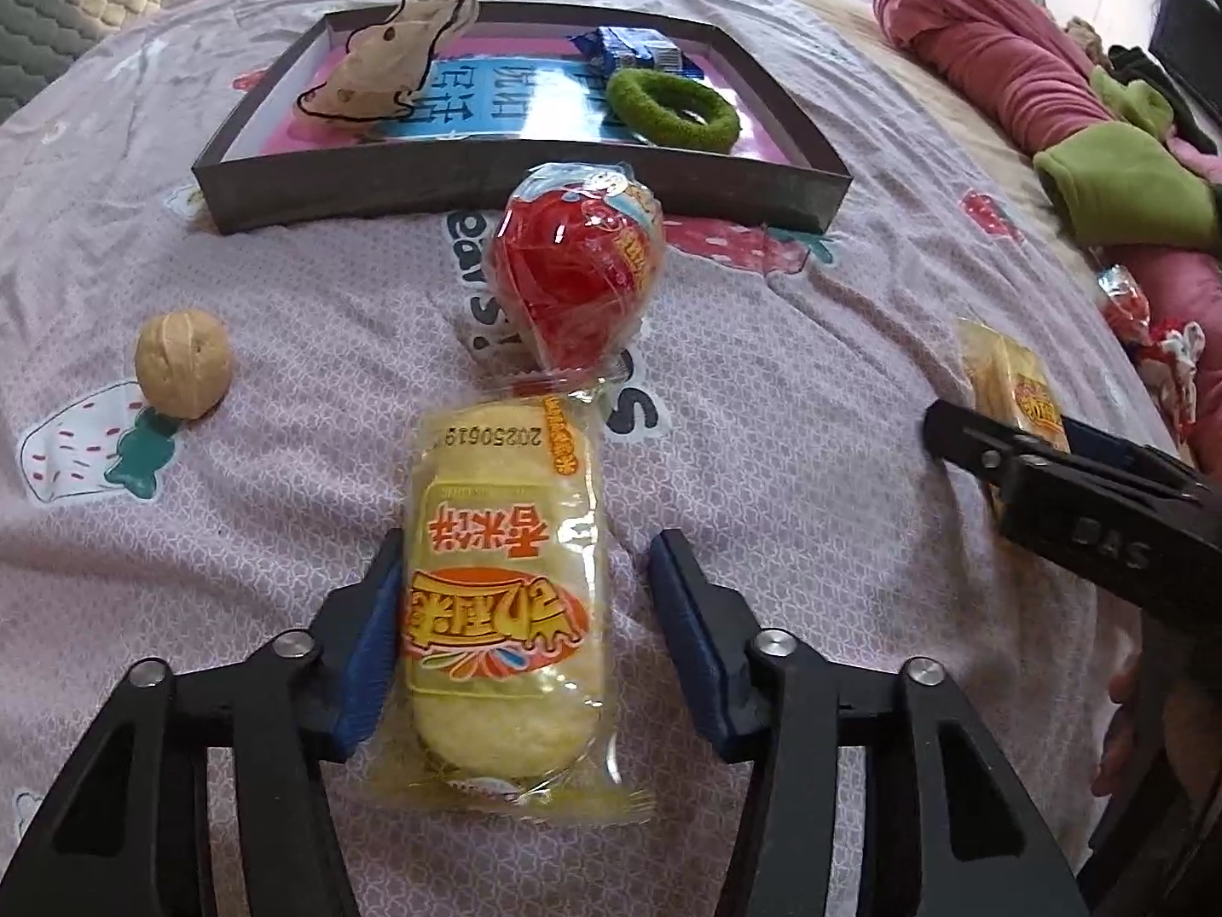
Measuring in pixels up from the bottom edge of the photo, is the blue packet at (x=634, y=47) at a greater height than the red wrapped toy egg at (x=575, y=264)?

Yes

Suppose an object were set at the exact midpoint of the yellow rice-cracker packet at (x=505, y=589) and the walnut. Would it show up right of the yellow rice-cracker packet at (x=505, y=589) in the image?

No

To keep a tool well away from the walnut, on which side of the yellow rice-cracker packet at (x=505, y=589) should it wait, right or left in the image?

Right

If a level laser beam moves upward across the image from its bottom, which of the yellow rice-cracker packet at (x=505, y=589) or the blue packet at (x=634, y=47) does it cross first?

The yellow rice-cracker packet

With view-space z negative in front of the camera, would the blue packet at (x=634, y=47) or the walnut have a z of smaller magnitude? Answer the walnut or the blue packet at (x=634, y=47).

The walnut

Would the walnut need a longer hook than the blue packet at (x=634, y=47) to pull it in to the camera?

No

